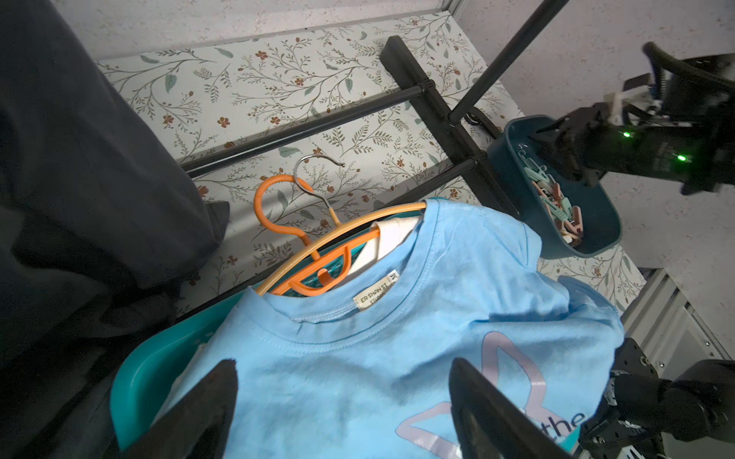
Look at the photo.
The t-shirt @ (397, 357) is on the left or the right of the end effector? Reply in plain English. For alignment with the t-shirt @ (397, 357), the direction of travel is right.
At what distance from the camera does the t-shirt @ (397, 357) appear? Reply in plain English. The t-shirt @ (397, 357) appears at a camera distance of 0.208 metres.
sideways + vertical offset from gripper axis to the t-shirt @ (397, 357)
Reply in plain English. The in-plane displacement from the gripper axis to the t-shirt @ (397, 357) amounts to 0.039 metres to the right and 0.094 metres down.
